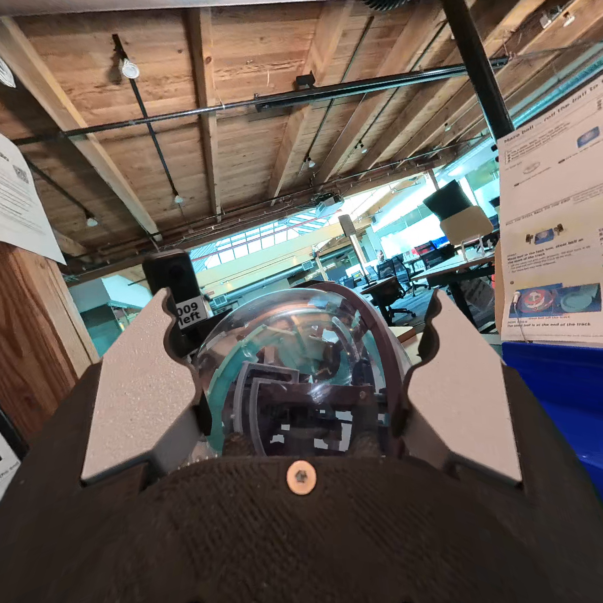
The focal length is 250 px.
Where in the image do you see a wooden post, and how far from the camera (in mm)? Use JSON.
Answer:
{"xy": [29, 326], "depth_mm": 650}

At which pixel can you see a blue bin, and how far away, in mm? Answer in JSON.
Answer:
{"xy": [554, 391], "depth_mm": 416}

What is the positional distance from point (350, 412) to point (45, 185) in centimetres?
448.0

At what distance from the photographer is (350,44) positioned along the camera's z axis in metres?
2.896

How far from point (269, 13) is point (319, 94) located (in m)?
0.781

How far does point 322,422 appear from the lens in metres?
0.127

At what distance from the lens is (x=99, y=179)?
3.284m

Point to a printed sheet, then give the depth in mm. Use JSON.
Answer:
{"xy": [551, 228], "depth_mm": 436}

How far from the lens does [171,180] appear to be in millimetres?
3908

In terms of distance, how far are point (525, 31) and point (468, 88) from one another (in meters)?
0.986

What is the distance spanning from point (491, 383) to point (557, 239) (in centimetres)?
53.3

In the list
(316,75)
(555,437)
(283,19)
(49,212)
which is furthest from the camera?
(49,212)

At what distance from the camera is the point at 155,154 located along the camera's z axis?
10.770 ft

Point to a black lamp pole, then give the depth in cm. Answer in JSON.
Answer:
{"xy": [473, 65], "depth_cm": 73.0}

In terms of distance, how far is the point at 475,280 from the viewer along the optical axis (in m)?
2.633

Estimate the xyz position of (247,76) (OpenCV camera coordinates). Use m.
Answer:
(-0.587, -2.448, 2.756)

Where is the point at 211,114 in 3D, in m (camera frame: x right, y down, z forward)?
(-0.955, -1.988, 2.685)

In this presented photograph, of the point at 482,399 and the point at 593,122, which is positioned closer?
the point at 482,399

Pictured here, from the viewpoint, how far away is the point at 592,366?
0.360m

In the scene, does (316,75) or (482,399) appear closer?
(482,399)

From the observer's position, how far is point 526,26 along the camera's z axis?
12.264 feet
